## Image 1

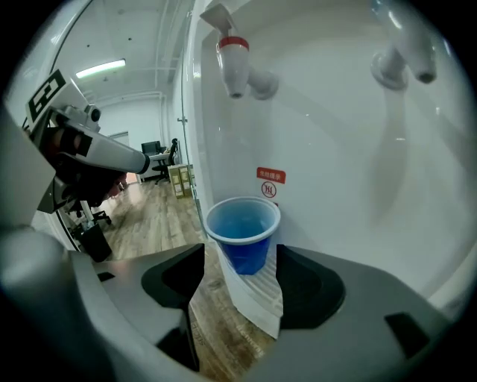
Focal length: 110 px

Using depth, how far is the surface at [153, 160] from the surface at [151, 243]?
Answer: Around 3.09 m
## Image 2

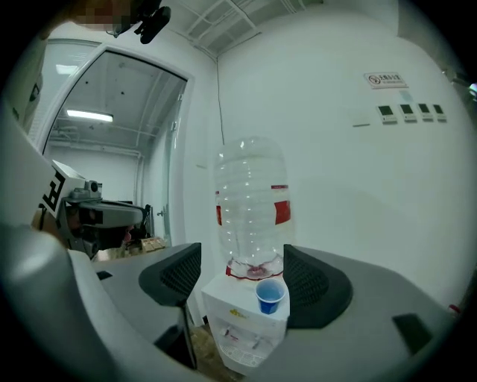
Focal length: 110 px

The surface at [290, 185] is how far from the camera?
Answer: Around 0.50 m
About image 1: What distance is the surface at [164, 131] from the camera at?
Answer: Around 3.16 m
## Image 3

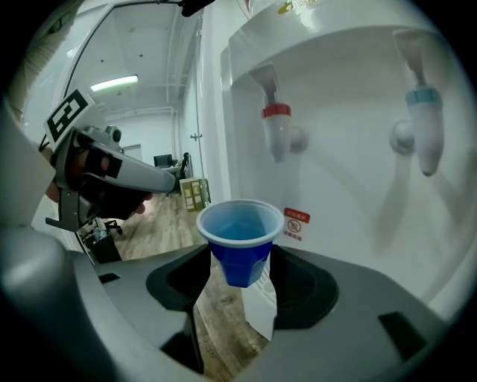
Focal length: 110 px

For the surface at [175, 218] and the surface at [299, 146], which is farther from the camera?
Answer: The surface at [175, 218]
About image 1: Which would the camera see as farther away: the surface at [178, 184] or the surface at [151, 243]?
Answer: The surface at [178, 184]
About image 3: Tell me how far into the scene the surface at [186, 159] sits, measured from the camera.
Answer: Around 3.17 m
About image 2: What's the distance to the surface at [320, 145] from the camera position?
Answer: Around 0.41 m
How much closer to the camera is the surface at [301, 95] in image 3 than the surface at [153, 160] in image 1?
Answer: 2.79 m
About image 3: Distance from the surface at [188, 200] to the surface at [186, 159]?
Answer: Around 2.06 m
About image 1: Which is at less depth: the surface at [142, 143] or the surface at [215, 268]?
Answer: The surface at [215, 268]
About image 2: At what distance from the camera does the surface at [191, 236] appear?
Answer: Around 0.74 m
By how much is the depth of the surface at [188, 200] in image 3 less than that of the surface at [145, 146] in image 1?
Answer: 1.17 m
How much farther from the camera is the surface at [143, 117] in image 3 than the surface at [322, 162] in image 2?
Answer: 2.37 m
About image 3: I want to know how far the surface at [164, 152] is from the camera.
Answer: Around 3.40 m
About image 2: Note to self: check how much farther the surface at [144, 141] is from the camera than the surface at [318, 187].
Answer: Around 2.58 m
